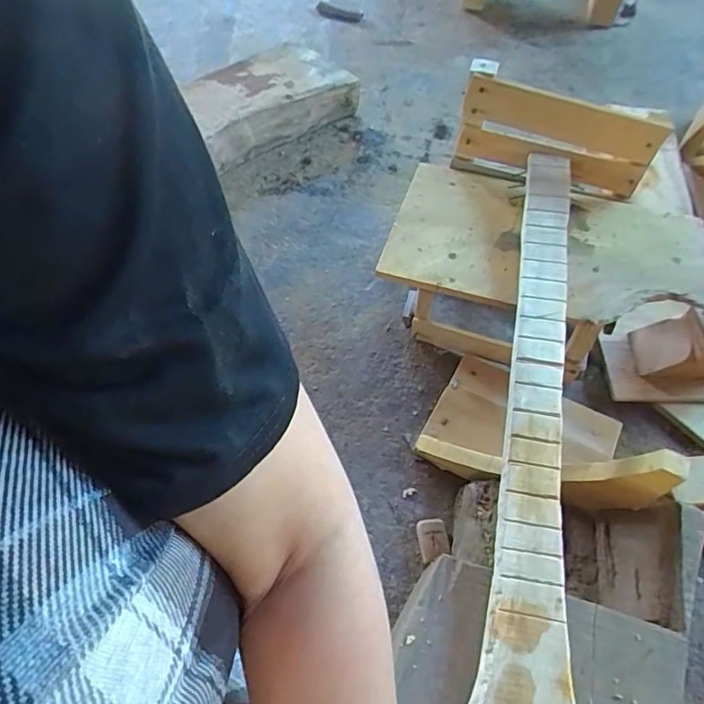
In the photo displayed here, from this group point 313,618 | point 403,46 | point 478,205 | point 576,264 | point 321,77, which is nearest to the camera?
point 313,618

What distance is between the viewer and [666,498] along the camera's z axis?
45.6 centimetres

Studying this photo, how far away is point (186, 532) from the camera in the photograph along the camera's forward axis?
7.48 inches

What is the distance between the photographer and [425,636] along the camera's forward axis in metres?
0.378

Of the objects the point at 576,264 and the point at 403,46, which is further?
the point at 403,46

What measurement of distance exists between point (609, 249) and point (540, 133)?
0.483 ft

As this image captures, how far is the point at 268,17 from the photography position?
1.206 meters

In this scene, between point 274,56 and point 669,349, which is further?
point 274,56

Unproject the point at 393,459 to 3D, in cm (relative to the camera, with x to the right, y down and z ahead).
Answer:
(4.9, 12.7, 61.8)

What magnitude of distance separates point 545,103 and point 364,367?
0.362 m

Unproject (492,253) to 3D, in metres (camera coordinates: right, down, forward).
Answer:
(0.149, -0.104, 0.558)

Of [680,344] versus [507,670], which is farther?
[680,344]

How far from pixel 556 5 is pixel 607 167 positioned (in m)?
0.943

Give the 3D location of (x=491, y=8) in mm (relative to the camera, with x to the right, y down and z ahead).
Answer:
(313, -771, 1177)

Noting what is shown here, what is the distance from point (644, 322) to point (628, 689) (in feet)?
1.557

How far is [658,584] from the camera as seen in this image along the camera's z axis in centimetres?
42.2

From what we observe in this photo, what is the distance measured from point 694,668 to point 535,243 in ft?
1.462

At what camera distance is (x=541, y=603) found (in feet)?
1.197

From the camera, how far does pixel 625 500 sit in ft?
1.529

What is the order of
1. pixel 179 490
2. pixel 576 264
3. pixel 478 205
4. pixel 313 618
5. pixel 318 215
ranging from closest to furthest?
pixel 179 490 < pixel 313 618 < pixel 576 264 < pixel 478 205 < pixel 318 215

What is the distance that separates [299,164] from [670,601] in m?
0.785

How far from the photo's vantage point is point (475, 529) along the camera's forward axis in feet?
1.723

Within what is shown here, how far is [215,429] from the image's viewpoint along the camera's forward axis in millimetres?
164
